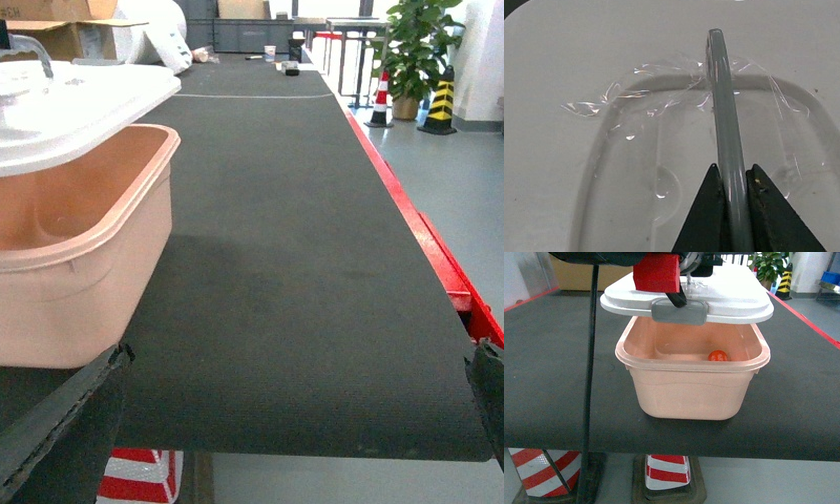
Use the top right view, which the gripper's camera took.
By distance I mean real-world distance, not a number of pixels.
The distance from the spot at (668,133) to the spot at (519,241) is 64 millimeters.
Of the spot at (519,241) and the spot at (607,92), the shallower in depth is the spot at (519,241).
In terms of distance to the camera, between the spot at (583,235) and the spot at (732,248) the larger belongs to the spot at (583,235).
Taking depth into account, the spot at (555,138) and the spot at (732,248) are 98 millimeters apart.
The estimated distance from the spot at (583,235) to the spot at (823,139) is 96 millimeters.
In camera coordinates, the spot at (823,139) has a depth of 158 millimeters.
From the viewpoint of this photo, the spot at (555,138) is 159 millimeters away.
